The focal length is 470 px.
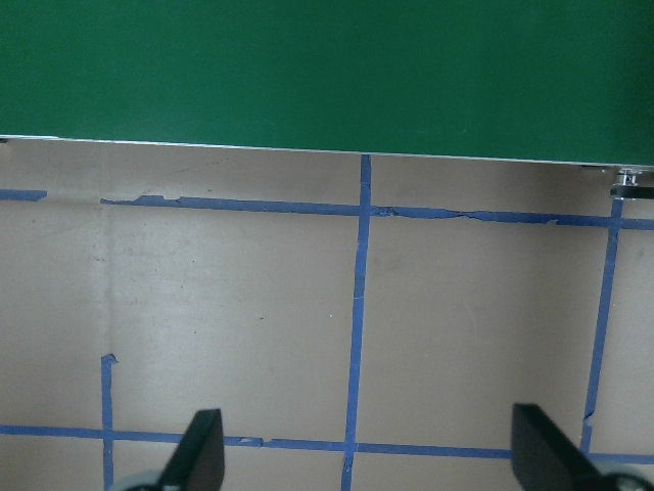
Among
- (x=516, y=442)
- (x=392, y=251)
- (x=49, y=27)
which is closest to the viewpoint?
(x=516, y=442)

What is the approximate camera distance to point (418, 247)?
453mm

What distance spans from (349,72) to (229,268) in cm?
21.4

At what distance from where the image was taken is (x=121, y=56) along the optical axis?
0.363 m

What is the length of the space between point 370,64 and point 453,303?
0.772 ft

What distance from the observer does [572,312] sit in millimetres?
460

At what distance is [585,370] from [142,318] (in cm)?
44.1

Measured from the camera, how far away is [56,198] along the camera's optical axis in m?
0.451

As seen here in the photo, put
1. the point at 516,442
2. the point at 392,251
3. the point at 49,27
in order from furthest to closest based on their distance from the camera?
the point at 392,251
the point at 49,27
the point at 516,442

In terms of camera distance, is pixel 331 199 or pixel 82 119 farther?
pixel 331 199

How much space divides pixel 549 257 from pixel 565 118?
14.3cm

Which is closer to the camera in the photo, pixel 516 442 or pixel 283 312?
pixel 516 442

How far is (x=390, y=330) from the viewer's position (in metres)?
0.465

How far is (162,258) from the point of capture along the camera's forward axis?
1.501 feet

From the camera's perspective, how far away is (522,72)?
14.29 inches

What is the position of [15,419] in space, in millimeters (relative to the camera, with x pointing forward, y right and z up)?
(482, -324, -180)

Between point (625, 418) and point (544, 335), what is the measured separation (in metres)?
0.124

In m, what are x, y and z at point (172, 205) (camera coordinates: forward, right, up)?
(0.451, -0.152, 0.038)

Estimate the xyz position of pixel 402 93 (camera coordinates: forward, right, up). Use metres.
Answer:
(0.365, 0.055, 0.117)

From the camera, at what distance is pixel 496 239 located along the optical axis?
1.481 feet

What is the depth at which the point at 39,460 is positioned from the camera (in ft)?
1.600

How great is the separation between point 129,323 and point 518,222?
1.282 ft

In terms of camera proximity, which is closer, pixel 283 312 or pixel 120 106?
pixel 120 106
